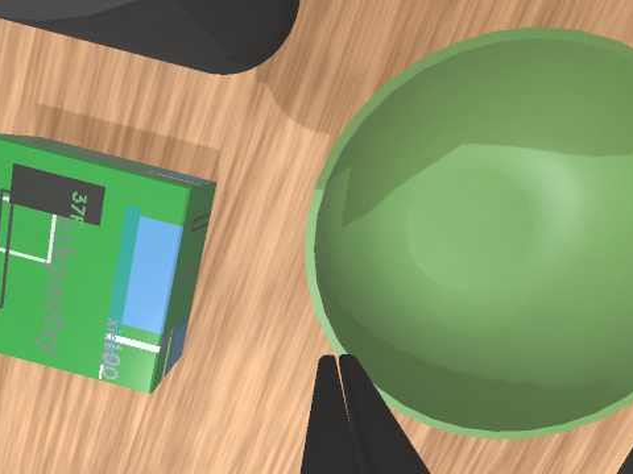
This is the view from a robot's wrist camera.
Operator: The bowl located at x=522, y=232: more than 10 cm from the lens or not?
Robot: yes
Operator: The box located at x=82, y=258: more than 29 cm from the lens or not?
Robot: no
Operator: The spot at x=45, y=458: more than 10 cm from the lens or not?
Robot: yes
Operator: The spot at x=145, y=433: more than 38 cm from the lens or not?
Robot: no
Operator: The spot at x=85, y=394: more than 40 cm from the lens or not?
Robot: no
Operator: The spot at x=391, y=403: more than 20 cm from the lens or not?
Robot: no
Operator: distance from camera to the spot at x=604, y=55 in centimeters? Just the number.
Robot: 11.7
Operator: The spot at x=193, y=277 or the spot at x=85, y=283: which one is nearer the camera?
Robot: spot at x=85, y=283
